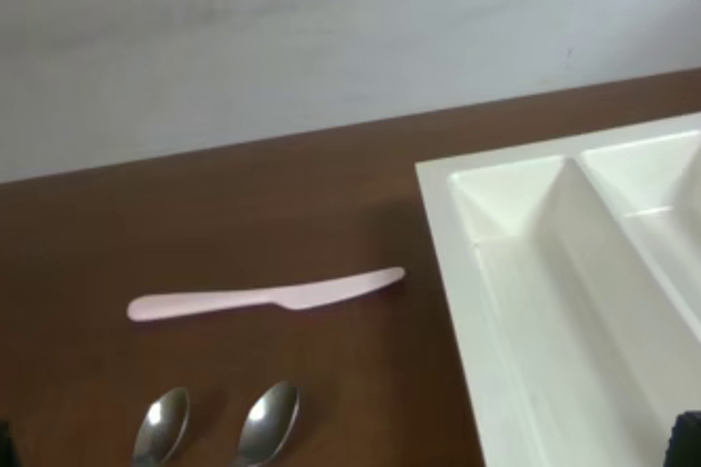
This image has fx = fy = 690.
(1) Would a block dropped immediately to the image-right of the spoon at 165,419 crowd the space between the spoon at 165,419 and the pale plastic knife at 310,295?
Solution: yes
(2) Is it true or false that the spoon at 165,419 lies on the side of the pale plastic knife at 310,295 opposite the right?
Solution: true
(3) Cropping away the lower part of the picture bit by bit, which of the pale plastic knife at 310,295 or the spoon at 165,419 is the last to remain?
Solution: the pale plastic knife
